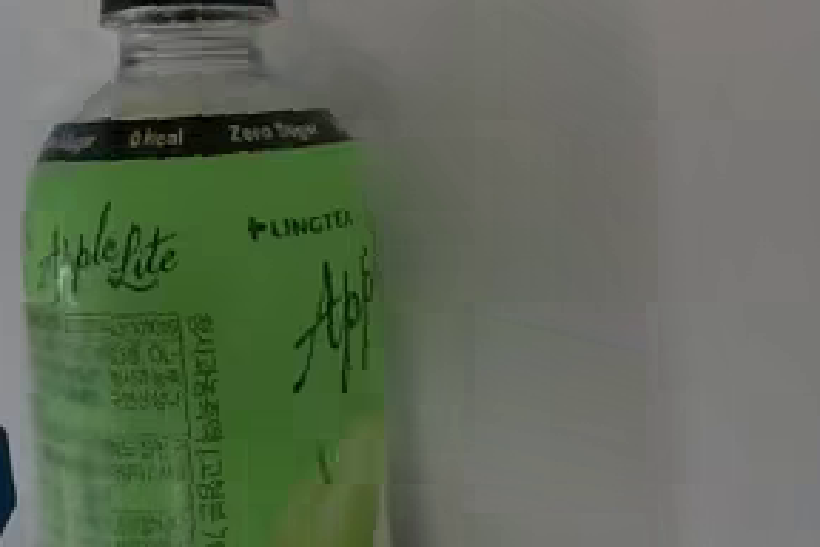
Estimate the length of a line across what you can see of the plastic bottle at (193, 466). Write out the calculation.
Actual size ≈ 6.0 cm
Edges: (39, 477), (386, 453)
Apparent size = √((386 - 39)² + (477 - 453)²) = 348 px
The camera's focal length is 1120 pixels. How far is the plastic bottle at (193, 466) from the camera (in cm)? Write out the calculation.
Depth = focal length × actual size / apparent size = 1120 × 6.0 / 348 = 19.3 cm
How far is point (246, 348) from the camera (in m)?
0.179
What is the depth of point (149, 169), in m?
0.178
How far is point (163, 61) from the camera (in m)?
0.198
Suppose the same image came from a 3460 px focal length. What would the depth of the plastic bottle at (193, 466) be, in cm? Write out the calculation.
Depth = focal length × actual size / apparent size = 3460 × 6.0 / 348 = 59.7 cm
